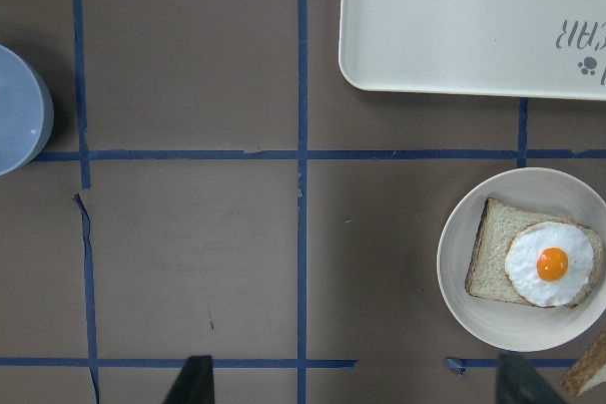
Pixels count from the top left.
How far must the jaws travel forward to reach the level of the fried egg? 327 millimetres
what's the side-to-side gap from the fingers to the fried egg right 237 millimetres
